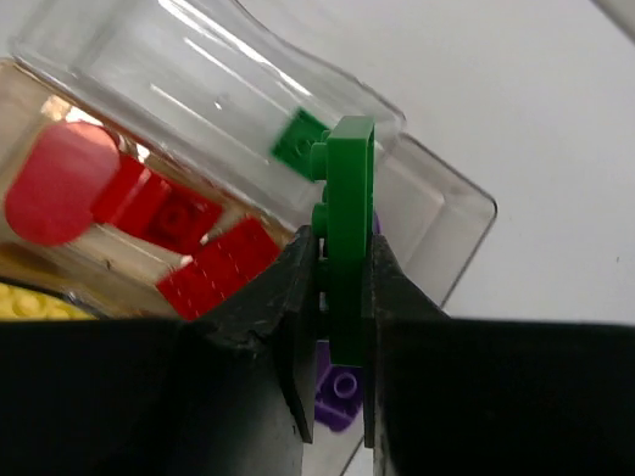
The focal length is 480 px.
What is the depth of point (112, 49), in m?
0.262
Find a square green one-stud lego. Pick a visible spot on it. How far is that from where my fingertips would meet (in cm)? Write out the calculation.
Where the fingertips would meet: pixel (343, 241), depth ≈ 14.9 cm
Square green one-stud lego: pixel (305, 129), depth ≈ 27.4 cm
Ahead = object depth − fingertip depth = 27.4 − 14.9 = 12.5 cm
Right of the fingertips ≈ -2.7 cm
Down from the fingertips ≈ -5.0 cm
Distance = √(ahead² + right² + down²) = √(12.5² + (-2.7)² + (-5.0)²) = 13.7 cm
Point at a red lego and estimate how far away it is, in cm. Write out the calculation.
Location: (232, 259)
Opposite edges: (173, 304), (267, 232)
Span in pixels = √((267 − 173)² + (304 − 232)²) = 118 px
Real span ≈ 6.2 cm
Depth = focal length × real span ÷ span in pixels = 480 × 6.2 ÷ 118 = 25.2 cm
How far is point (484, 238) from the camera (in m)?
0.339
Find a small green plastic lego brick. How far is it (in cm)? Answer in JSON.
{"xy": [343, 160], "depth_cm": 11.8}
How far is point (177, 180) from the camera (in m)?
0.236
